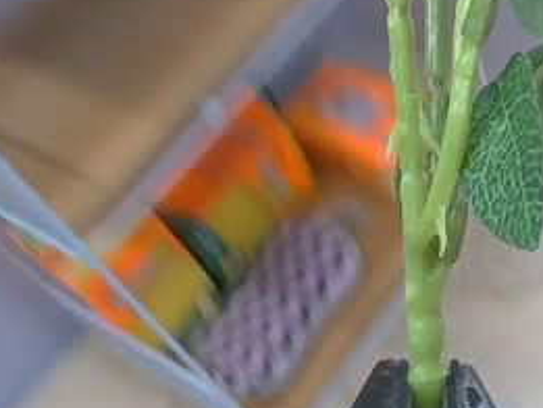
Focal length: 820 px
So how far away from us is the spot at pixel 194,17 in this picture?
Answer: approximately 473 millimetres
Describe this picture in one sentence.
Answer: A black gripper is at the base of a green plant stem with a leaf, while a blurry container holding orange and yellow packages and a pale purple object sits in the background.
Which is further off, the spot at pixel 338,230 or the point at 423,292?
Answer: the spot at pixel 338,230
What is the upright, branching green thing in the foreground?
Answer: It is a plant stem.
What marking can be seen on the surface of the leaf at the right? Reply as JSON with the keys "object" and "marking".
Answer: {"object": "leaf", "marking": "a network of pale veins"}
